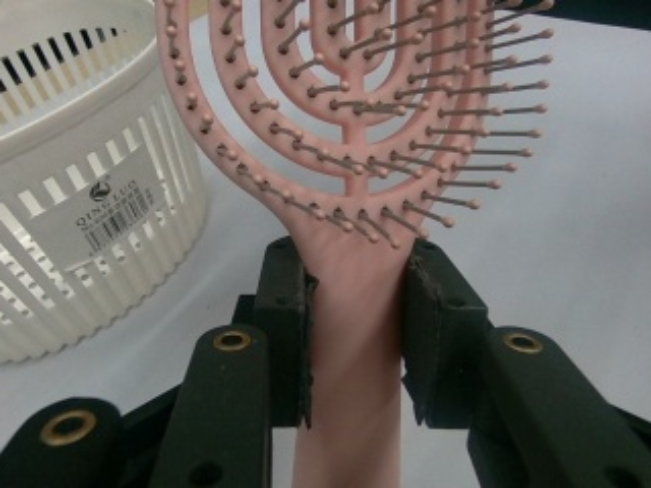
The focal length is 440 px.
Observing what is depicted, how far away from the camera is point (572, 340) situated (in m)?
0.192

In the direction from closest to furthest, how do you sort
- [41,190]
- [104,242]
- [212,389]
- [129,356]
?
[212,389] < [41,190] < [104,242] < [129,356]

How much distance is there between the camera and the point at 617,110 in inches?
12.04

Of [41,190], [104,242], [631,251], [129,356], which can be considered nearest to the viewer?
[41,190]

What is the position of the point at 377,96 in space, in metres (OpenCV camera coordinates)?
(0.009, -0.025, 0.076)

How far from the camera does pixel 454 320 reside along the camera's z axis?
7.3 cm

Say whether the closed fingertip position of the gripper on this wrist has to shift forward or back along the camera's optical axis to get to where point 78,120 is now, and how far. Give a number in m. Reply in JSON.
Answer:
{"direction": "forward", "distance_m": 0.023}

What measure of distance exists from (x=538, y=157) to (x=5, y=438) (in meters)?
0.307

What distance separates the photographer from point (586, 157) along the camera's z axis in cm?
27.3

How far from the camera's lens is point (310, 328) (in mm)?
89

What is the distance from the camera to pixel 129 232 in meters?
0.175

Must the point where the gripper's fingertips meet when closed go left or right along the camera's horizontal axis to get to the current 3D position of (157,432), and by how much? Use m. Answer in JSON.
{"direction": "left", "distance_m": 0.032}

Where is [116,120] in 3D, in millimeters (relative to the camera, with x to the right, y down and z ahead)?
(-72, -42, 149)

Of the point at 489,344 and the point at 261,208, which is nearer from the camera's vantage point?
the point at 489,344

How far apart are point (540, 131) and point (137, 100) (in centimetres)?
24.5

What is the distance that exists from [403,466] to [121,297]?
0.134m

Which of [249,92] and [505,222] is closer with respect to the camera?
[249,92]

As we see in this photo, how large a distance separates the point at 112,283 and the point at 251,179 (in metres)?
0.131

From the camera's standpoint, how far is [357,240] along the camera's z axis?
8.4cm

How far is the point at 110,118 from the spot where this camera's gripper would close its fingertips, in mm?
99

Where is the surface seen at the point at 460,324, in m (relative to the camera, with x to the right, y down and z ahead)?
(0.022, 0.013, 0.074)

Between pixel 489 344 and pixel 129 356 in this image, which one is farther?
pixel 129 356

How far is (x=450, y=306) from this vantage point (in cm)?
7.5

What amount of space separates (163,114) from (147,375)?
0.108m

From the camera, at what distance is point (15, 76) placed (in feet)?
0.710

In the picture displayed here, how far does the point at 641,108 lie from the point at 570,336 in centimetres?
20.5

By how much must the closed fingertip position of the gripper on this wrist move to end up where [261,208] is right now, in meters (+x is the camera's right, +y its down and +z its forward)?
(-0.043, -0.028, 0.142)
